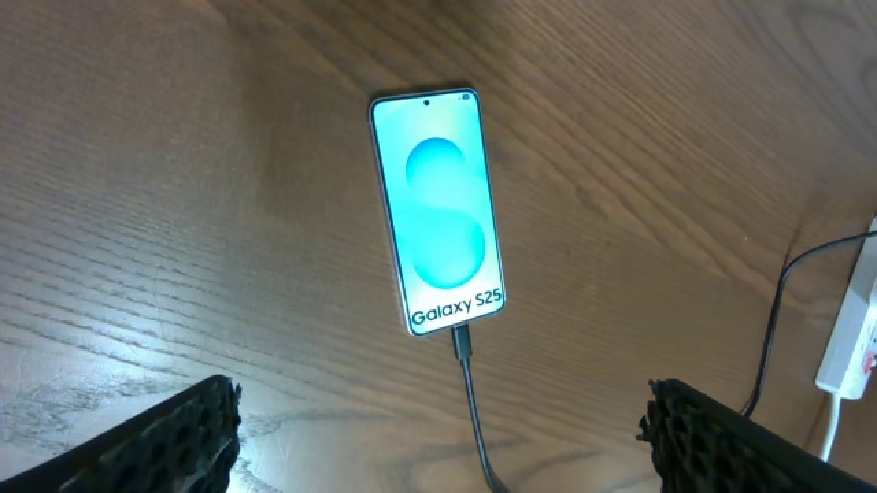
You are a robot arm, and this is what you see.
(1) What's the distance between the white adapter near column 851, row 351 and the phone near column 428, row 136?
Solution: approx. 0.530 meters
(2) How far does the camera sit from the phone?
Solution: approx. 0.264 meters
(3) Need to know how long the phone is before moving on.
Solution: approx. 0.144 meters
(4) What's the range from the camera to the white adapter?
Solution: approx. 0.477 meters
